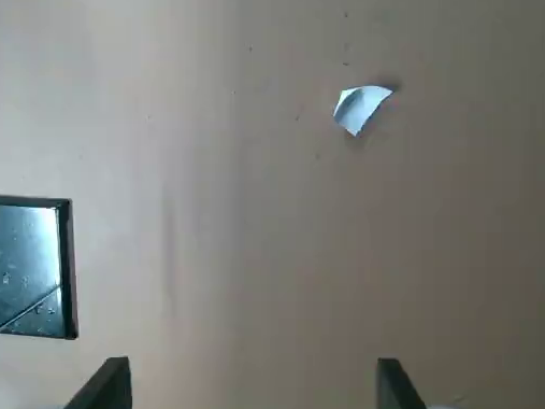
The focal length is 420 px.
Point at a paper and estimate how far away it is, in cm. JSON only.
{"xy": [358, 102], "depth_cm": 51.9}
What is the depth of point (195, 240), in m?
0.571
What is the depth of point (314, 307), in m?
0.586
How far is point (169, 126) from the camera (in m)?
0.539
